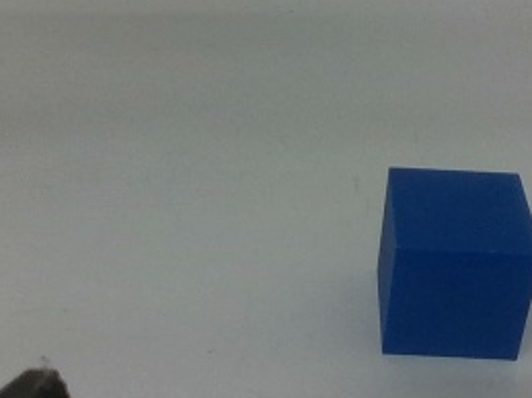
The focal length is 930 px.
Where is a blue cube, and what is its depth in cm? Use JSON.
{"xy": [459, 251], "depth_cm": 30.4}
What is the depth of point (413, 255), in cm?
30.6
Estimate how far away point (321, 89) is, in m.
0.503
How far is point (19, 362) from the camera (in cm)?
32.2
